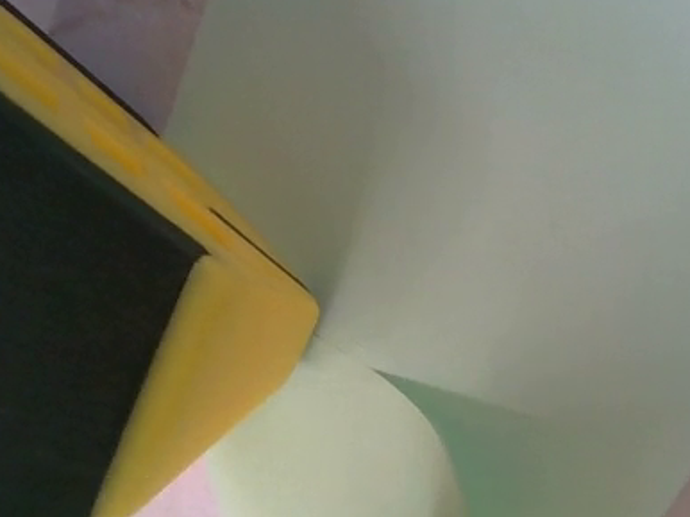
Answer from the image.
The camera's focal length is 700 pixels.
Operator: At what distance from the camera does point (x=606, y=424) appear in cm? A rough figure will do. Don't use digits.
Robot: Nine centimetres.
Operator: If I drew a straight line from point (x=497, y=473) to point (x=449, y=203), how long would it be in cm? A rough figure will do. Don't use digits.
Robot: Four centimetres.
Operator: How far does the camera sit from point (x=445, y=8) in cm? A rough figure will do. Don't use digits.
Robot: Ten centimetres.
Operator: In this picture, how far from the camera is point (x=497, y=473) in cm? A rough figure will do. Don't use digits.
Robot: Ten centimetres.
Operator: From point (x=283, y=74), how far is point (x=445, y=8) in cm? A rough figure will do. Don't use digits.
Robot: Three centimetres.
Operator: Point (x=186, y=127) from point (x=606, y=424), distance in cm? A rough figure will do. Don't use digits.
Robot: Eight centimetres.
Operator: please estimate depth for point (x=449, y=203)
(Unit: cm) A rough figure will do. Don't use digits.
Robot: Ten centimetres.
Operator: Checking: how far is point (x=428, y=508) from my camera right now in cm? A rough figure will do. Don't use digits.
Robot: Eleven centimetres.
